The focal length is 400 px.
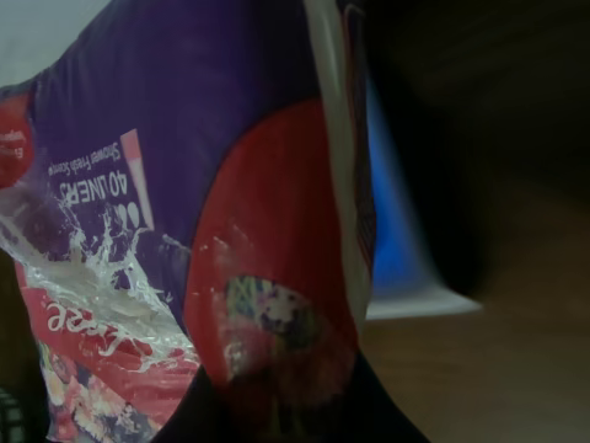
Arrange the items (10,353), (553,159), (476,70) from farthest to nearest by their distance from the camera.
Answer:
(10,353)
(476,70)
(553,159)

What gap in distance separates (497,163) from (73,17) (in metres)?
0.22

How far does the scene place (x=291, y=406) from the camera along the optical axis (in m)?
0.06

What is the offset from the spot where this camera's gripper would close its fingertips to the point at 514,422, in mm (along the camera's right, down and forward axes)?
(92, 44, 66)

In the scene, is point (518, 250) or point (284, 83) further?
point (518, 250)

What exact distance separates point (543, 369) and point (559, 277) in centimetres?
3.6

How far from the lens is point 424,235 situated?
0.621ft

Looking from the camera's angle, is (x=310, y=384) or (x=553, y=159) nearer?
(x=310, y=384)

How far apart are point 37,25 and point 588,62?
260 mm

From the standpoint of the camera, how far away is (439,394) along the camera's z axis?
180 millimetres

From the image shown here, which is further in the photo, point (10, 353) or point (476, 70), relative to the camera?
point (10, 353)

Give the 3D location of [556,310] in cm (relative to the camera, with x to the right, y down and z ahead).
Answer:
(9.8, 3.4, 15.5)

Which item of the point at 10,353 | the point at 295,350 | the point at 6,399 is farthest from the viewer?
the point at 10,353

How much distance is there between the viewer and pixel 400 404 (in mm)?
192

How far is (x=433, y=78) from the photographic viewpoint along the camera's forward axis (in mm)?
195

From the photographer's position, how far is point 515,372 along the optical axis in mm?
162

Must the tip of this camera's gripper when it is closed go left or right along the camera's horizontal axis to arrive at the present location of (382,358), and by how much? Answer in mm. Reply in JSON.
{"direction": "right", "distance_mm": 49}

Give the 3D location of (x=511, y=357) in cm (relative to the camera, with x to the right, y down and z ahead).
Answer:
(8.6, 5.4, 16.3)

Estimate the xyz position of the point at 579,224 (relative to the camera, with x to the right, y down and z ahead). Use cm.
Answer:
(10.5, 0.1, 15.3)

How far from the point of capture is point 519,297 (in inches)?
6.44

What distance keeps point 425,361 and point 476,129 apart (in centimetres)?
10.6

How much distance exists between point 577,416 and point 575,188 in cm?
8.2

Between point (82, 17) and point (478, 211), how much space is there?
222 mm

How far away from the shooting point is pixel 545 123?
16.2 cm

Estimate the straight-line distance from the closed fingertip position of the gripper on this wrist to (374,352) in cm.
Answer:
12.1

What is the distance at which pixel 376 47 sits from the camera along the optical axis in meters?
0.22

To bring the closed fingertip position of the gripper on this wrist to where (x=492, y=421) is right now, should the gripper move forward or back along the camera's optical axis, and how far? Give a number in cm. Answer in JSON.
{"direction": "forward", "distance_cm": 7.1}
